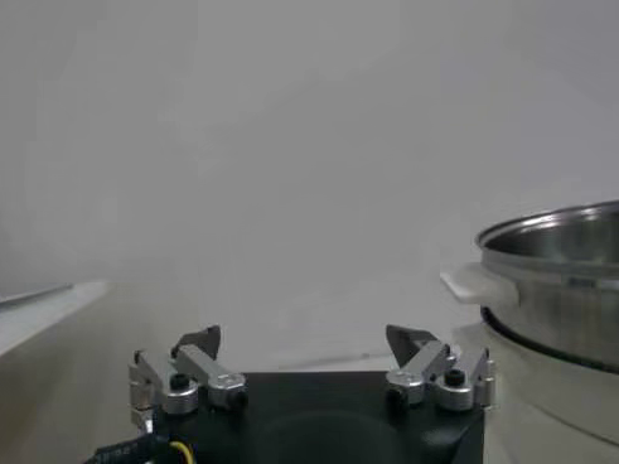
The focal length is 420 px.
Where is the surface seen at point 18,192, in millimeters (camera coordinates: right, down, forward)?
(-490, -67, 660)

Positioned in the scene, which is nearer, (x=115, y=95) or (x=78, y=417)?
(x=115, y=95)

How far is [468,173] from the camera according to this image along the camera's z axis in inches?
26.13

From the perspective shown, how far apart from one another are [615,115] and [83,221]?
0.854m

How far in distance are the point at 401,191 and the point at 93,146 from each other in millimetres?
502

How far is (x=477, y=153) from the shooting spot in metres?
0.660

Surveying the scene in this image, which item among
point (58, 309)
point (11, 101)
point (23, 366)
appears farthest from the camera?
point (23, 366)

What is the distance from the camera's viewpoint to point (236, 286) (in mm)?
684

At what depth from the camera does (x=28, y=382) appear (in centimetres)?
70.4

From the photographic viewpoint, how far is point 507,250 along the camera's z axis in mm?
452

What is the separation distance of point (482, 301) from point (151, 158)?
1.753ft

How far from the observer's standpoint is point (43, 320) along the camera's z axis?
432 mm

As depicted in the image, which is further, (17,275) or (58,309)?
(17,275)

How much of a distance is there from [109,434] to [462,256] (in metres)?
0.688

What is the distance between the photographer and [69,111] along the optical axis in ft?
2.118

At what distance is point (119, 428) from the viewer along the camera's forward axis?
0.714 m

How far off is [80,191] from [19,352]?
31.5cm

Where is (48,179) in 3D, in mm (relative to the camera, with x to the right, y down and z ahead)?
(-434, -87, 658)

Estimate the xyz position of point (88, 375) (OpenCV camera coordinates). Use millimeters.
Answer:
(-391, 253, 702)

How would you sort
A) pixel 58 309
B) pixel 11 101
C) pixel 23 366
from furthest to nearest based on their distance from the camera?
pixel 23 366 > pixel 11 101 > pixel 58 309

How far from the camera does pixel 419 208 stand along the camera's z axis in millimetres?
670

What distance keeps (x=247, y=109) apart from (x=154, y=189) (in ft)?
0.656

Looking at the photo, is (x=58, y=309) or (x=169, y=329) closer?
(x=58, y=309)
